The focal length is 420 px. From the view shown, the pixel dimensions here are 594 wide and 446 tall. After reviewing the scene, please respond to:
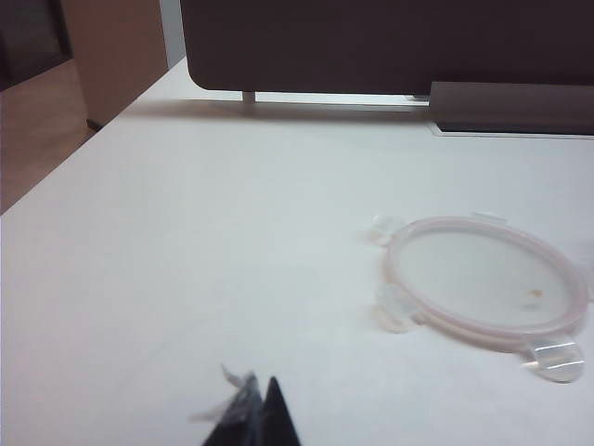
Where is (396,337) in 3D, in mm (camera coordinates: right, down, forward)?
(64, 80, 296)

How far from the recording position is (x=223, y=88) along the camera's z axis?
0.732 m

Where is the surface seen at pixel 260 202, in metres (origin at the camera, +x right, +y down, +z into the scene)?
(-0.048, -0.024, 0.457)

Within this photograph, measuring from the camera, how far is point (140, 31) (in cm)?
149.3

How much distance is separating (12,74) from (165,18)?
187.6 centimetres

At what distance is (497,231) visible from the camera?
0.409m

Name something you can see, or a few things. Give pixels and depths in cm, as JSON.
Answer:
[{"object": "lid", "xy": [485, 282], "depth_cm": 34.5}]

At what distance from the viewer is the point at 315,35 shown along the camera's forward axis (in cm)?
68.1

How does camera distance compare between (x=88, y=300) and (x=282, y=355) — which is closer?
(x=282, y=355)

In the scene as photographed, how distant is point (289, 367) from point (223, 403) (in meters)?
0.046

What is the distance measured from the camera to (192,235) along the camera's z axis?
39.9 centimetres

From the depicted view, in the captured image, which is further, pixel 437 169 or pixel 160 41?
pixel 160 41

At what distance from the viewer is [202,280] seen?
344 millimetres

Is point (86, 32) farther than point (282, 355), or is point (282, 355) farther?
point (86, 32)

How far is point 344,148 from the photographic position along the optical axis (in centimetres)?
59.7

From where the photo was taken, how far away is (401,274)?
0.349 meters

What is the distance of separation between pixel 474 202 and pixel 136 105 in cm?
58.1

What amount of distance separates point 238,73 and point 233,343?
1.796 ft
